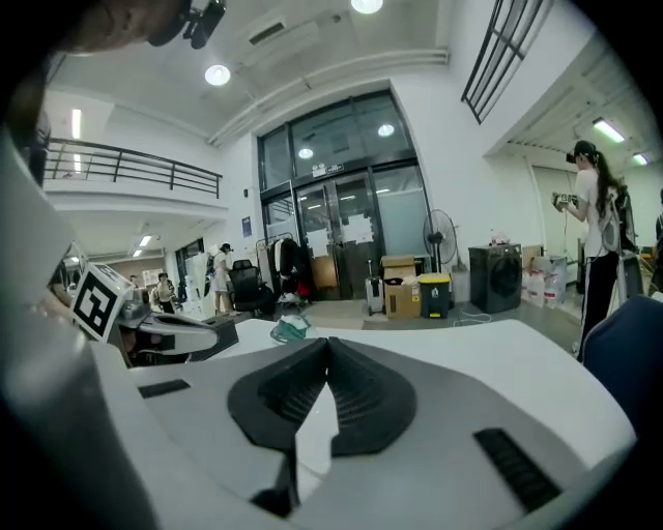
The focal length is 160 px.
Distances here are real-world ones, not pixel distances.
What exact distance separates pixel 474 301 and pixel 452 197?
1659 mm

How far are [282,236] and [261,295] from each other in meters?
1.231

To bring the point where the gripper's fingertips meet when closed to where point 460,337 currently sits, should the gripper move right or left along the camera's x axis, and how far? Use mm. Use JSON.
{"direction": "right", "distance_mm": 385}

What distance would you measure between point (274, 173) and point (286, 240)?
2.070m

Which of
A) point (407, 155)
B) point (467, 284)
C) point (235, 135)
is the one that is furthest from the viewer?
point (235, 135)

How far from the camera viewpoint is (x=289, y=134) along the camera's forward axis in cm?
324.9

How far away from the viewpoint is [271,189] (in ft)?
11.139

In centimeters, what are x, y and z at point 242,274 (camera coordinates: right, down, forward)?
(-157.8, 22.3, 255.6)

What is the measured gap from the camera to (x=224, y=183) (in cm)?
358.6

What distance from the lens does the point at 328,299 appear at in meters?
3.295

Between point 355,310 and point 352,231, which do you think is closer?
point 355,310

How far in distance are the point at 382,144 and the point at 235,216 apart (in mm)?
3775

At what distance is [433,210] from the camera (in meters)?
2.143

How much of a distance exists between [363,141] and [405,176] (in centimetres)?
120.0

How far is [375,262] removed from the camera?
9.487 ft

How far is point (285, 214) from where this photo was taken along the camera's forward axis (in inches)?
136.11

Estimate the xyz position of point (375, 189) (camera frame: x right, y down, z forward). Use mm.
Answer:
(824, -1369, 2743)

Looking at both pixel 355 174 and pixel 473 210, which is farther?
pixel 355 174

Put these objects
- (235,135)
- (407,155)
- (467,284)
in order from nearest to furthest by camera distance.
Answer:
1. (467,284)
2. (407,155)
3. (235,135)

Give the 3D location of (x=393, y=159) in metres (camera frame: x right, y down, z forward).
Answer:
(1.153, -1.931, 2.528)

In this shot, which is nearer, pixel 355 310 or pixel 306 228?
pixel 355 310

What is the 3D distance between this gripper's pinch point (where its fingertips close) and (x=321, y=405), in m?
0.274

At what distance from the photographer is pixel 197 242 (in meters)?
4.285

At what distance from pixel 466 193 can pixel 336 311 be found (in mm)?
3002

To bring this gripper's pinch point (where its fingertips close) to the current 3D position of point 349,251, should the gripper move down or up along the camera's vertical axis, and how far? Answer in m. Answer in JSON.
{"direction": "up", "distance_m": 0.275}

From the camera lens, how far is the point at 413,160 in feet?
8.045

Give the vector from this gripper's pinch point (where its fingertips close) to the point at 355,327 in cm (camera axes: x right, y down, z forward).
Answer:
(33.2, 83.4, 190.9)
